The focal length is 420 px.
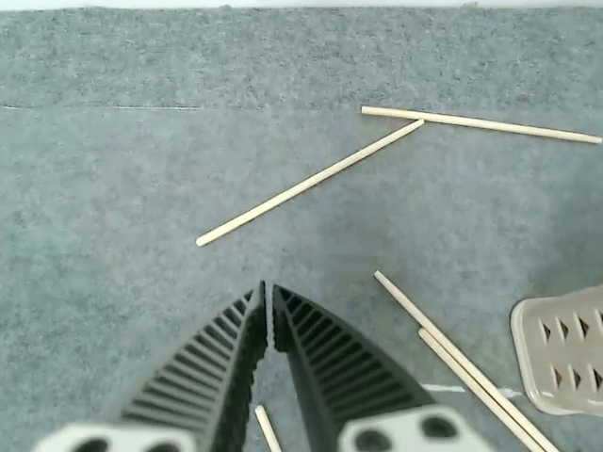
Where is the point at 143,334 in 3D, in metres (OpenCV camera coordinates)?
(-0.099, 0.069, 0.272)

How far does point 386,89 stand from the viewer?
34.4 centimetres

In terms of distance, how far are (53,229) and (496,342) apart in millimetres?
308

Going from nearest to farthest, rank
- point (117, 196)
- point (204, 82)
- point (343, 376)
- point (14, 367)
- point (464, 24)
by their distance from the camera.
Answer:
point (343, 376) → point (14, 367) → point (117, 196) → point (204, 82) → point (464, 24)

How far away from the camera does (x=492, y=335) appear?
0.287 meters

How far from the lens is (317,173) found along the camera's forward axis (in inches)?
12.43

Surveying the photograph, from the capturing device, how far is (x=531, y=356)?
0.272 meters

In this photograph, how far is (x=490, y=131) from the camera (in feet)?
1.109

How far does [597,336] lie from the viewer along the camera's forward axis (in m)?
0.218

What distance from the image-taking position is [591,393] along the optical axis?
0.736ft

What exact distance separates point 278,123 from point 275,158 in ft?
0.098

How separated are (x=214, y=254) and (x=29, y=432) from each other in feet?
0.491

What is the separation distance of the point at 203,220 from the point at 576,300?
235mm

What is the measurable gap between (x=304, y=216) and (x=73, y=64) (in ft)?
0.710

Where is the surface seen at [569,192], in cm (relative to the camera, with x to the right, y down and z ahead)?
(20.6, -2.6, 32.5)

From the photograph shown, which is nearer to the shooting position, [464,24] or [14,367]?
[14,367]

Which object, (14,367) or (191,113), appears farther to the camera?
(191,113)

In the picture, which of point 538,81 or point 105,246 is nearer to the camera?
point 105,246

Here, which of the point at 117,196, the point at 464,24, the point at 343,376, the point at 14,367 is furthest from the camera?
the point at 464,24

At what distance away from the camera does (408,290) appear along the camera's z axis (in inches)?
11.55

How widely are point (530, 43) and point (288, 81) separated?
21.5 cm

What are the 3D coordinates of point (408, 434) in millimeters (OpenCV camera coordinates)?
(19, 36, 74)

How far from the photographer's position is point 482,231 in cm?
31.0
